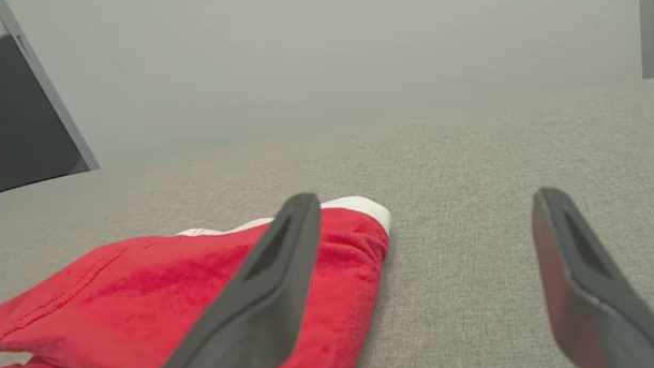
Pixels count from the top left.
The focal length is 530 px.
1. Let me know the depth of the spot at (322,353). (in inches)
9.3 inches
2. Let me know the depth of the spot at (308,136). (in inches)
20.8 inches
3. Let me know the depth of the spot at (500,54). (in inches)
28.7 inches
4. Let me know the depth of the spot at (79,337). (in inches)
9.3 inches
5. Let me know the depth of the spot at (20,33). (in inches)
36.9 inches
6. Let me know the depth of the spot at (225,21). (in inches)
32.5 inches
